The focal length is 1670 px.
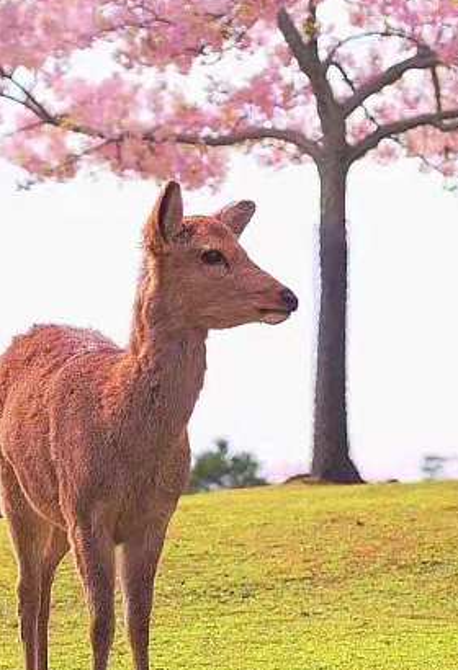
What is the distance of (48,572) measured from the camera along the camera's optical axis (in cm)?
798

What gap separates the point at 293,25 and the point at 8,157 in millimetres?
4152

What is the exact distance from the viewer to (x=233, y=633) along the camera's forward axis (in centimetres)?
1182

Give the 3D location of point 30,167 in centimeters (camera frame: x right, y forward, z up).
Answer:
(-263, 2203, 222)

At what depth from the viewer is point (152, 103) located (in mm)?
21586

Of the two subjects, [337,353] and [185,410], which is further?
[337,353]

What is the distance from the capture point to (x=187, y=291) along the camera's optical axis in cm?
676

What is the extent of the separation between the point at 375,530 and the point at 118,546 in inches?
339

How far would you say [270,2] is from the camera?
1937 cm

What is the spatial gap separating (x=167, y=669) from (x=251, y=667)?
520 mm

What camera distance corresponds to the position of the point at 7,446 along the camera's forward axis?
7822 mm

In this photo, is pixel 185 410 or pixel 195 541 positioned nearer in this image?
pixel 185 410

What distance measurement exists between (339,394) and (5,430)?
13229 millimetres

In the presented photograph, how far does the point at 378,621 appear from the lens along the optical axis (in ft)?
40.2

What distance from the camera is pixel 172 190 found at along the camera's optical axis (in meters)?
6.65

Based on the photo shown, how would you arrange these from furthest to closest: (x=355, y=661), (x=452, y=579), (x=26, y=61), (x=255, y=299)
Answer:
(x=26, y=61)
(x=452, y=579)
(x=355, y=661)
(x=255, y=299)

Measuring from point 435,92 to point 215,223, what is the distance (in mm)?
16546

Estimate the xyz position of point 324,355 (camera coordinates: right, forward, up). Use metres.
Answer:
(1.20, 20.98, -0.25)

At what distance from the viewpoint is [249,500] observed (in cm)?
1792

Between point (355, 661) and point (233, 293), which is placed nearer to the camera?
point (233, 293)

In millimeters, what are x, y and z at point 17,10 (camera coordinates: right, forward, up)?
(-2611, 20348, 3995)

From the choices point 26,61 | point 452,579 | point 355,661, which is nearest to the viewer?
point 355,661

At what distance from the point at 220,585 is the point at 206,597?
359 millimetres
